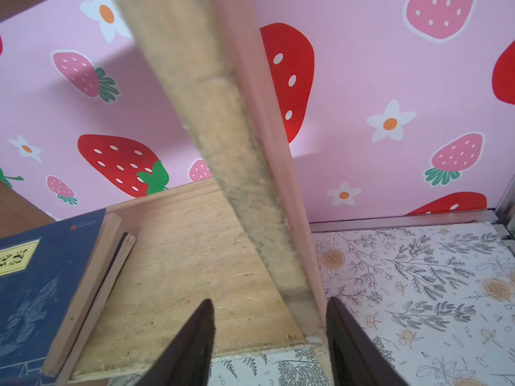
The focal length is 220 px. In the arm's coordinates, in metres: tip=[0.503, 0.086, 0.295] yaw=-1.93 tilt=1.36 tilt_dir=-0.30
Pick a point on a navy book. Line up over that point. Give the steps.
Navy book: pixel (24, 271)
Spot straight below the gripper: (272, 312)
Error right in the image: about -0.264 m
Error up in the image: about 0.075 m
Image right, in the arm's axes = (cos(yaw), sin(yaw)) = (cos(-1.93), sin(-1.93)) = (-0.352, -0.936)
Image up, in the arm's axes = (-sin(yaw), cos(yaw)) = (0.936, -0.352)
Move = error right * image right + error up * image up = -0.264 * (-0.352, -0.936) + 0.075 * (0.936, -0.352) = (0.163, 0.221) m
Target = tip + move = (0.503, 0.086) + (0.163, 0.221) = (0.666, 0.307) m
Distance to move = sqrt(0.163^2 + 0.221^2) = 0.275 m
Lined up already (within 0.02 m)? 0.275 >= 0.02, so no
